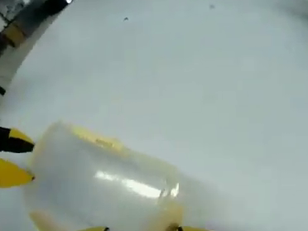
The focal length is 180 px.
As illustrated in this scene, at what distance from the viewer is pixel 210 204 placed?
0.527 feet

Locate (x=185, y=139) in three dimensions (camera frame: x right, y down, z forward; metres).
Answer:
(0.038, 0.028, 0.204)

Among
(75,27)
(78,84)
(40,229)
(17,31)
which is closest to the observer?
(40,229)

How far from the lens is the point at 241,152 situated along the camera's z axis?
6.97 inches

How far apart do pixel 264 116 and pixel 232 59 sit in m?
0.102

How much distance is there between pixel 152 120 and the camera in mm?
231

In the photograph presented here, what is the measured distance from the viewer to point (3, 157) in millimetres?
316

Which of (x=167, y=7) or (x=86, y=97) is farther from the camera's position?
(x=167, y=7)

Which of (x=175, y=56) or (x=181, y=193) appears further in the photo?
(x=175, y=56)

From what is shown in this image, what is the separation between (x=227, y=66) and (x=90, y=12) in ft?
1.768

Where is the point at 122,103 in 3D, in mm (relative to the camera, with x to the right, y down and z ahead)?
(-47, -18, 260)

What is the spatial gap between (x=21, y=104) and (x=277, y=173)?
567mm

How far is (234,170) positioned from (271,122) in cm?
7.9

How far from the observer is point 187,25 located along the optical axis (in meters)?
0.314

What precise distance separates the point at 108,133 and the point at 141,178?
3.27 inches

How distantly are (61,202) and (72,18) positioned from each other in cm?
66.6

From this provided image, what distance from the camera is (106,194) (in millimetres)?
198

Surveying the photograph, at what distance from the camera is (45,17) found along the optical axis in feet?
10.893

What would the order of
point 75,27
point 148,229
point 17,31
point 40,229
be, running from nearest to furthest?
point 148,229 < point 40,229 < point 75,27 < point 17,31

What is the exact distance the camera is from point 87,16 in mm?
514

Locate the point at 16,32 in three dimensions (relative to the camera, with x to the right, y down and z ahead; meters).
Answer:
(-3.263, -2.253, 2.960)

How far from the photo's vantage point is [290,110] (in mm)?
180

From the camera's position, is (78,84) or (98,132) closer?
(98,132)
